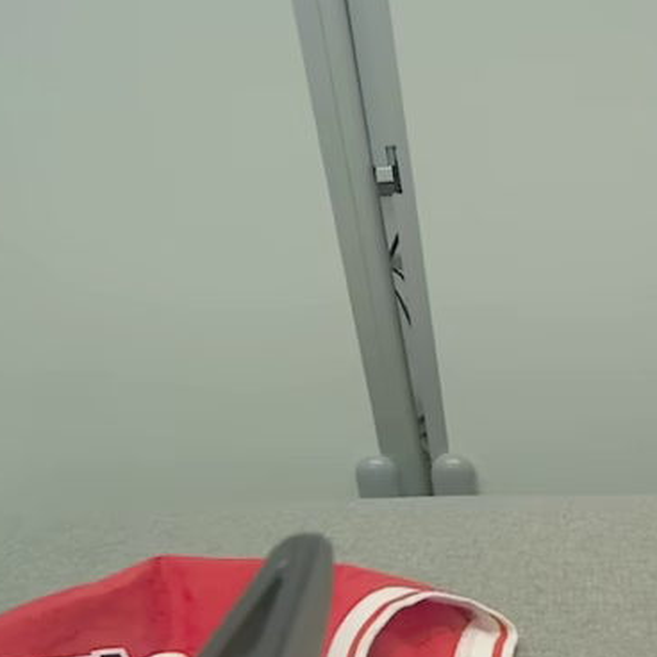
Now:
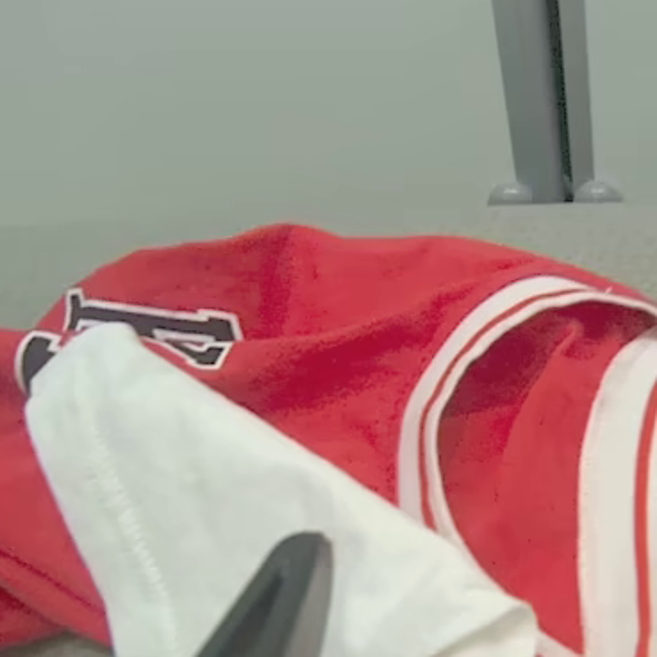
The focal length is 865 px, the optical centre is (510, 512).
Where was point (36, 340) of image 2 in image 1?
out of view
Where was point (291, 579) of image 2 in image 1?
on the gripper
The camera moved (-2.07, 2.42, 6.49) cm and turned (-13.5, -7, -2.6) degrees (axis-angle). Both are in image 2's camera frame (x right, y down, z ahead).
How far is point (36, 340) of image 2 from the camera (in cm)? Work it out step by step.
Match in image 1: out of view, so can't triangulate
Depth by eye ≈ 23.9 cm
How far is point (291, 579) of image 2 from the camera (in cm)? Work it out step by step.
Match in image 1: it moves with the camera, so can't triangulate
Depth by eye ≈ 9.5 cm
